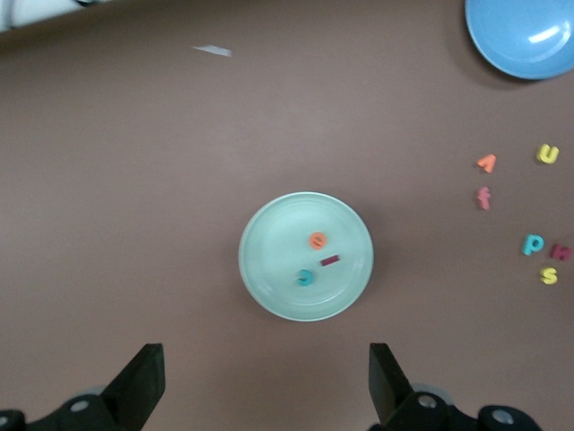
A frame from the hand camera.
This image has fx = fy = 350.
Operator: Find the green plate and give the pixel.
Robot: (269,286)
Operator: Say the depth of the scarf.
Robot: I can't spot any scarf.
